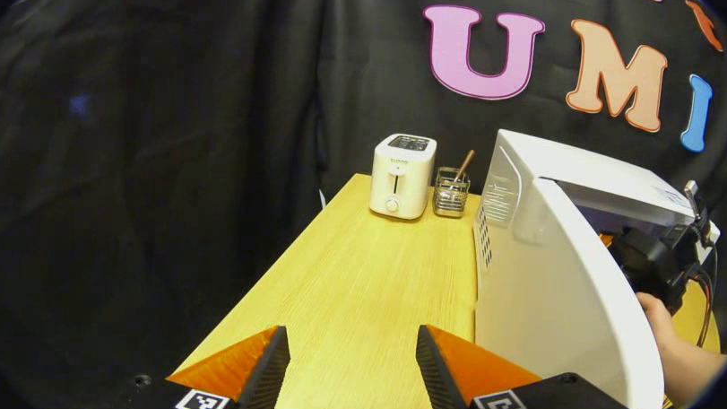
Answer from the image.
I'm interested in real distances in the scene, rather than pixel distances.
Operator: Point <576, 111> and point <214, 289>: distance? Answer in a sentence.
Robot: Between point <576, 111> and point <214, 289>, the distance is 103.4 centimeters.
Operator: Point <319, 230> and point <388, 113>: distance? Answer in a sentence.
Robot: Between point <319, 230> and point <388, 113>, the distance is 44.8 centimeters.
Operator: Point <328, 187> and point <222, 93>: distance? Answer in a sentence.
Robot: Between point <328, 187> and point <222, 93>, the distance is 50.8 centimeters.
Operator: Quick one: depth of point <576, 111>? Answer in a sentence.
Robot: From where the picture was taken, point <576, 111> is about 55.3 centimeters away.
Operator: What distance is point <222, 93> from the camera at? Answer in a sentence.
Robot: The estimated depth of point <222, 93> from the camera is 49.0 centimeters.
